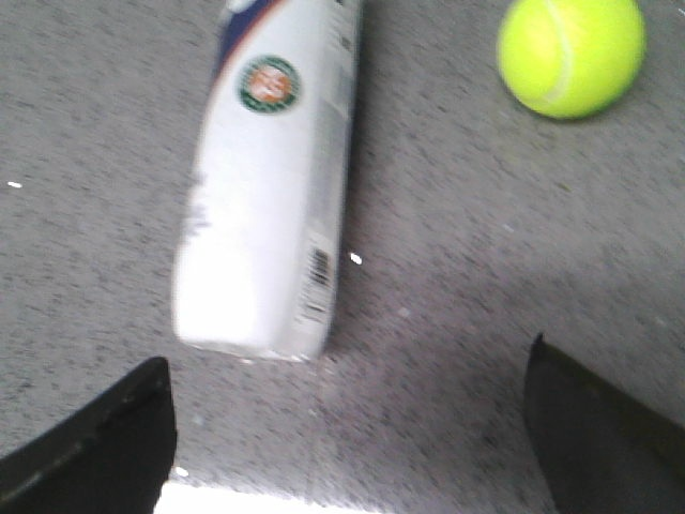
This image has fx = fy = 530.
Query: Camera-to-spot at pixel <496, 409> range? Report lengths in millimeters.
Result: approximately 250mm
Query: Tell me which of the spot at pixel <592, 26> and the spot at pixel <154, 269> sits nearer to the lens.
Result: the spot at pixel <592, 26>
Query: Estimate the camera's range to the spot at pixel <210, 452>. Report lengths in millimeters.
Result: approximately 265mm
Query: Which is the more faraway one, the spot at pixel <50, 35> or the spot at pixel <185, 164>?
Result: the spot at pixel <50, 35>
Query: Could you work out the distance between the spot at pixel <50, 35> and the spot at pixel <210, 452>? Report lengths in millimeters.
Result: approximately 306mm
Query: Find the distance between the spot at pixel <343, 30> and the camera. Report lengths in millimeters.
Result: approximately 268mm
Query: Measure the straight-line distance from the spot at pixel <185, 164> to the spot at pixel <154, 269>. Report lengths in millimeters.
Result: approximately 67mm
